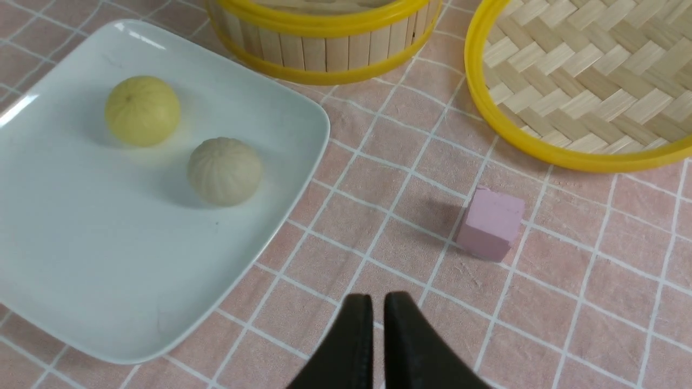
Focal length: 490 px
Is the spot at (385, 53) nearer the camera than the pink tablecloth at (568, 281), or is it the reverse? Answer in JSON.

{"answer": "pink tablecloth at (568, 281)"}

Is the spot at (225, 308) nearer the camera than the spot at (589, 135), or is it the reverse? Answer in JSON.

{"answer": "spot at (225, 308)"}

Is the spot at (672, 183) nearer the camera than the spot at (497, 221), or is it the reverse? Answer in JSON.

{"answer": "spot at (497, 221)"}

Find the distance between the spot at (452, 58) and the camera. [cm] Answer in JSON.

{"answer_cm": 45.0}

